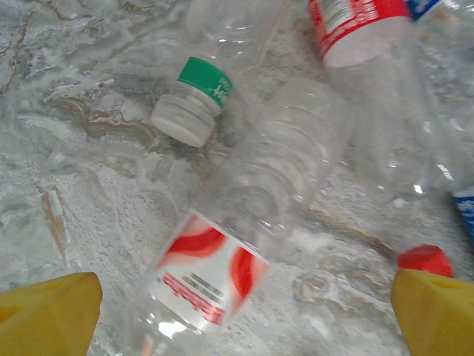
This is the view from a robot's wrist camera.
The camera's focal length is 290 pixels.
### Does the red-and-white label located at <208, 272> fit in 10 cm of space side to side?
Yes

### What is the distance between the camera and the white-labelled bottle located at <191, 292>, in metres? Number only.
0.149

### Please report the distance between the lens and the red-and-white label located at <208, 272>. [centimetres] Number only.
15.1

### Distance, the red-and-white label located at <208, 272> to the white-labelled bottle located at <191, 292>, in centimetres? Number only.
1.3

